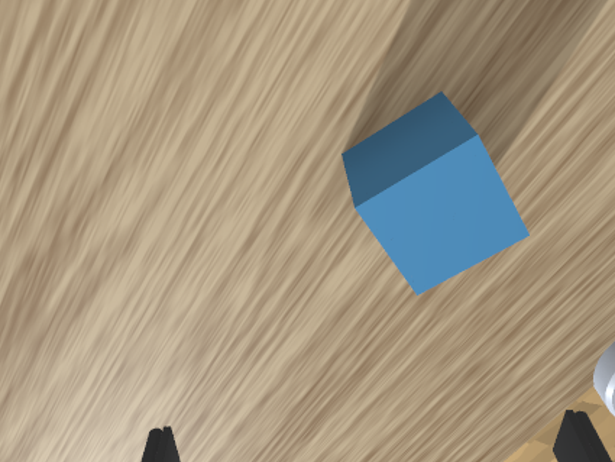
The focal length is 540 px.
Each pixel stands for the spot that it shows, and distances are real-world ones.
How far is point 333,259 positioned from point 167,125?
4.63 inches

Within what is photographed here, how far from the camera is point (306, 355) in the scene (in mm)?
354

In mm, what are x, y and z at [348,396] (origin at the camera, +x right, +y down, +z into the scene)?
(28, 115, 376)

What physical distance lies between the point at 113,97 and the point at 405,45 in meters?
0.140

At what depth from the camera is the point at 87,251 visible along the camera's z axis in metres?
0.306

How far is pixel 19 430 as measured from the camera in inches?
14.87

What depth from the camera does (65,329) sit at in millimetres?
333

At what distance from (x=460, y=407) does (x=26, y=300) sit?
29.6 centimetres

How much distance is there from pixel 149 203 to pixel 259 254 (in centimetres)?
6.6

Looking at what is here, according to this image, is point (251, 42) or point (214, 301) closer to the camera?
point (251, 42)

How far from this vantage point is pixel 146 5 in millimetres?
243

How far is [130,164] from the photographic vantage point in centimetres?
28.0

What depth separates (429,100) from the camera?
26.8 cm

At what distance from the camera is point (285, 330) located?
0.342 metres

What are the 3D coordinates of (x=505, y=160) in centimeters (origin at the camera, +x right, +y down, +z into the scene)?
(10.6, -3.8, 28.8)

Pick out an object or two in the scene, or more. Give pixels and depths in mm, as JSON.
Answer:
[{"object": "block", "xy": [431, 194], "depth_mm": 230}]

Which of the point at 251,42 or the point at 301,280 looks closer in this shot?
the point at 251,42
